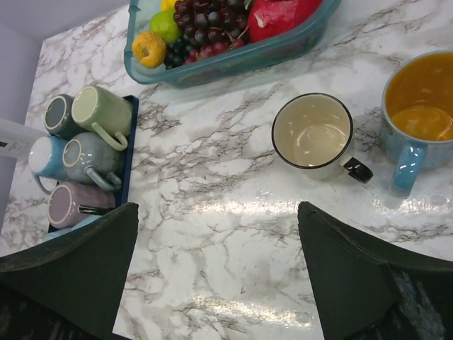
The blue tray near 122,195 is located 17 inches from the end effector's fingertips.
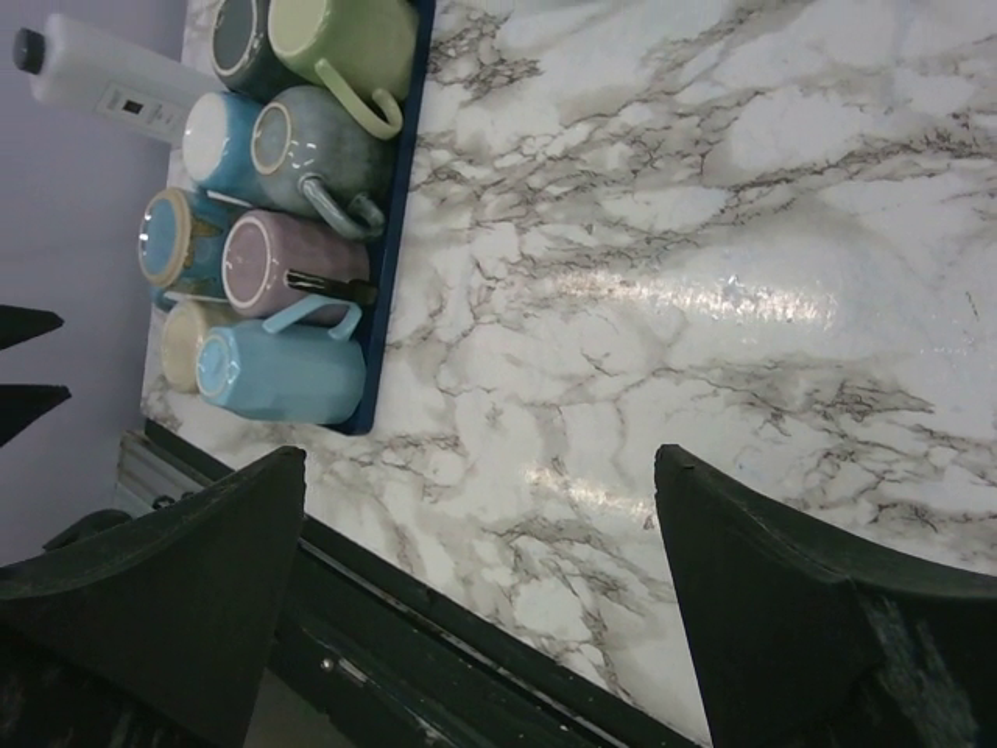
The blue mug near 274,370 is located 13 inches from the end effector's fingertips.
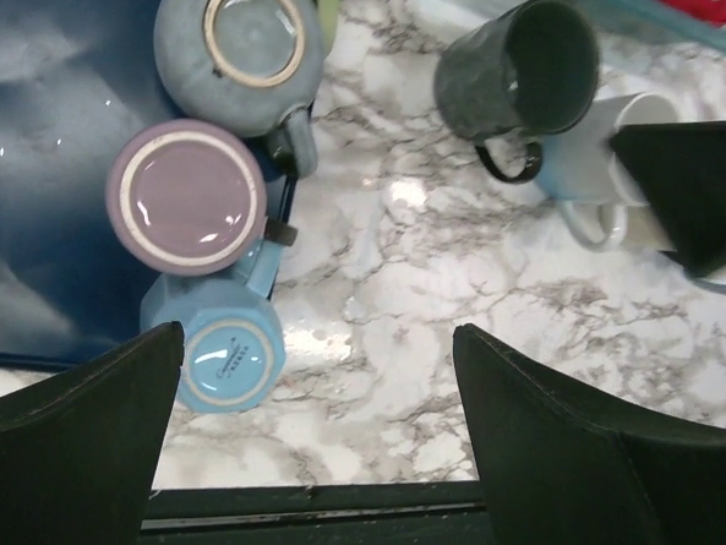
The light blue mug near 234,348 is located 4 inches from the end effector's fingertips.
